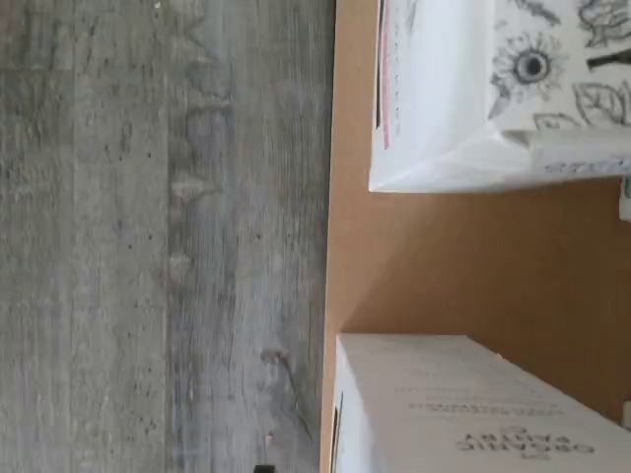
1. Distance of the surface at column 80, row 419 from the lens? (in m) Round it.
0.36 m.
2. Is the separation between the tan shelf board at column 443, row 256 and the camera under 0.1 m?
No.
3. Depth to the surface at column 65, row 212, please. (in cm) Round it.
35 cm.
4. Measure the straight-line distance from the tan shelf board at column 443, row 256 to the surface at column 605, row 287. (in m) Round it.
0.08 m.
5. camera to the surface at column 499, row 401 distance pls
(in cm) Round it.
17 cm.
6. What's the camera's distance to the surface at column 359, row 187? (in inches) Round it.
12 in.
